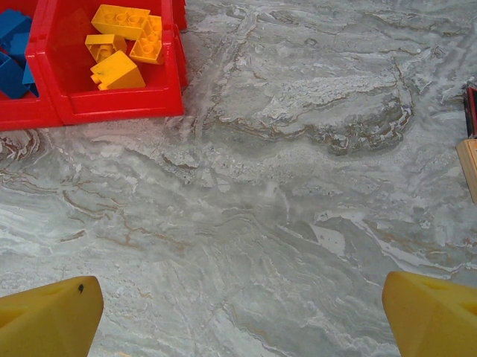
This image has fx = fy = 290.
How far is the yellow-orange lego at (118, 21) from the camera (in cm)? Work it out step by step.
True size ~ 6.0 cm
Opposite edges: (93, 18), (144, 25)
Apparent size = sqrt((144 - 93)**2 + (25 - 18)**2) = 51 px
Depth = focal length * true size / apparent size = 290 * 6.0 / 51 = 34.1 cm
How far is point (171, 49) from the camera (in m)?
0.255
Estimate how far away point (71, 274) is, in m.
0.259
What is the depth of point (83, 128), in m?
0.316
